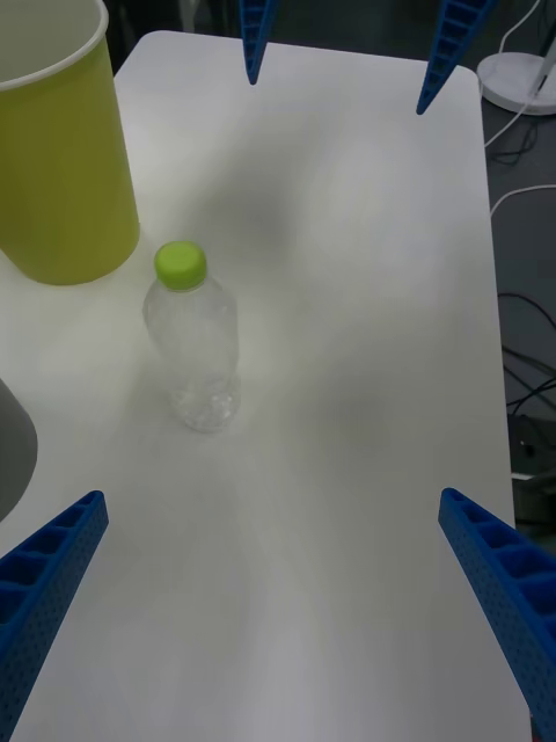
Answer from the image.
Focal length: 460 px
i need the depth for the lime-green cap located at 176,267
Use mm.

Around 269 mm.

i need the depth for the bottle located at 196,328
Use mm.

Around 297 mm.

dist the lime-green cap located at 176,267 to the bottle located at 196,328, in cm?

Estimated: 4.4 cm.

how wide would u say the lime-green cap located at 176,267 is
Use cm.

I'd put it at 3.0 cm.

